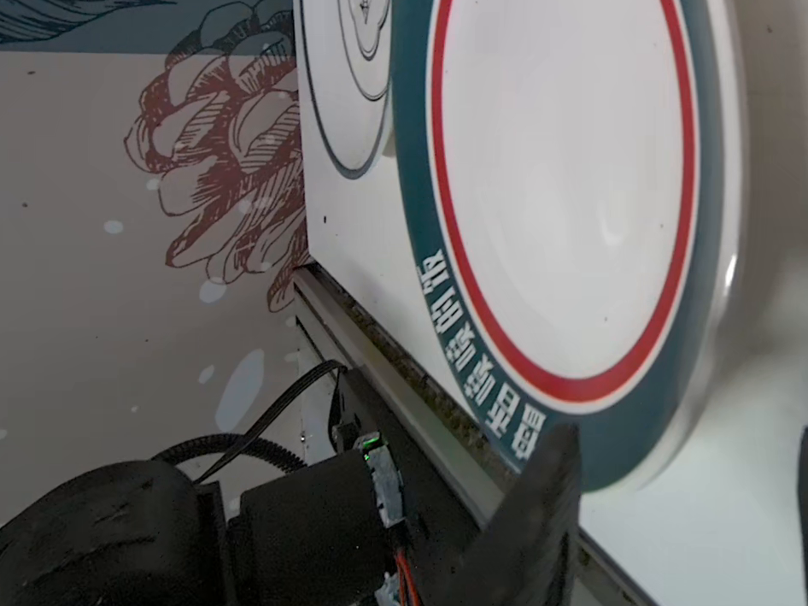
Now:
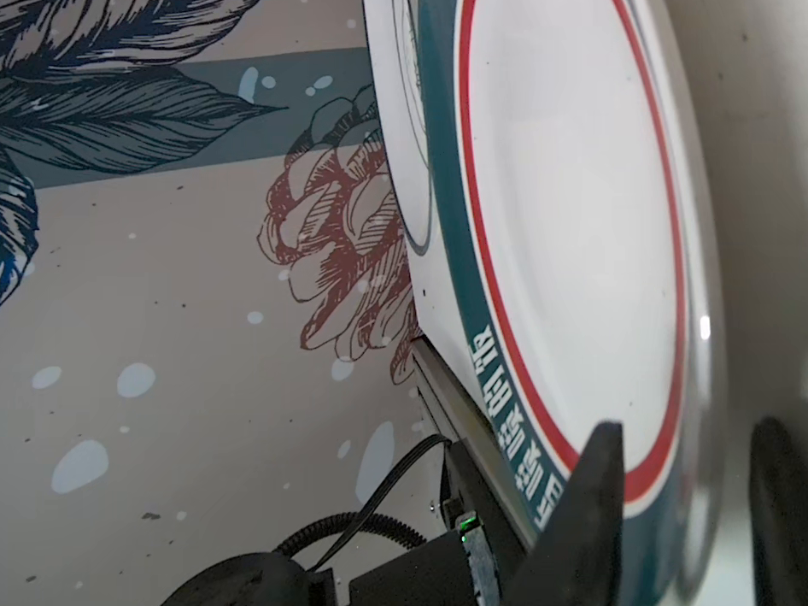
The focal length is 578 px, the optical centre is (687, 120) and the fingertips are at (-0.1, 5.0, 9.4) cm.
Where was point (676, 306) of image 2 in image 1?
[678, 232]
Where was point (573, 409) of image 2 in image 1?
[536, 330]
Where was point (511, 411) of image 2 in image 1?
[461, 328]
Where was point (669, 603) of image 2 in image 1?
[643, 470]
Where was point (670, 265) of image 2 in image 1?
[675, 198]
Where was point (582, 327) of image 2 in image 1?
[558, 253]
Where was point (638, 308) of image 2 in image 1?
[629, 236]
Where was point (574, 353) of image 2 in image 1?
[543, 277]
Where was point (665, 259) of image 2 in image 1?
[671, 193]
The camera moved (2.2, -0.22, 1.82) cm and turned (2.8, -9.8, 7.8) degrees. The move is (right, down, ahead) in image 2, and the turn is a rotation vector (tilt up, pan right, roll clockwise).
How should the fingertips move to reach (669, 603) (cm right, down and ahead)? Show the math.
In image 1: (643, 470)
Lens distortion: small
Without the rotation = (643, 470) rotated by (-2.8, 9.8, -7.8) degrees = (794, 509)
Disparity in x = 794 - 669 = 125 px
Pixels from centre = 794 - 687 = 107 px
Depth = (focal length * move right - pixels from centre * move ahead) / disparity = (578 * 2.2 - 107 * 1.82) / 125 = (1271.6 - 194.74) / 125 = 1076.86 / 125 = 8.6 cm
Right of the camera ≈ -0.3 cm
Down from the camera ≈ 6.8 cm
Offset = (right, down, depth) - fingertips = (-0.3, 6.8, 8.6) - (-0.1, 5.0, 9.4) = (-0.2, 1.8, -0.8) cm
If I closed now, would that point be between the fingertips? maybe
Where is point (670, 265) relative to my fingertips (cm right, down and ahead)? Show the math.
In image 1: (675, 198)
Lens distortion: small
Without the rotation = (675, 198) rotated by (-2.8, 9.8, -7.8) degrees = (787, 222)
Disparity in x = 787 - 670 = 117 px
Pixels from centre = 787 - 687 = 100 px
Depth = (focal length * move right - pixels from centre * move ahead) / disparity = (578 * 2.2 - 100 * 1.82) / 117 = (1271.6 - 182) / 117 = 1089.6 / 117 = 9.3 cm
Right of the camera = (x - centre x) * depth / focal length = (670 - 687) * 9.3 / 578 = -0.3 cm
Down from the camera = (y - centre y) * depth / focal length = (265 - 120) * 9.3 / 578 = 2.3 cm
Offset = (right, down, depth) - fingertips = (-0.3, 2.3, 9.3) - (-0.1, 5.0, 9.4) = (-0.2, -2.7, -0.1) cm
If I closed now, would that point be between the fingertips? no
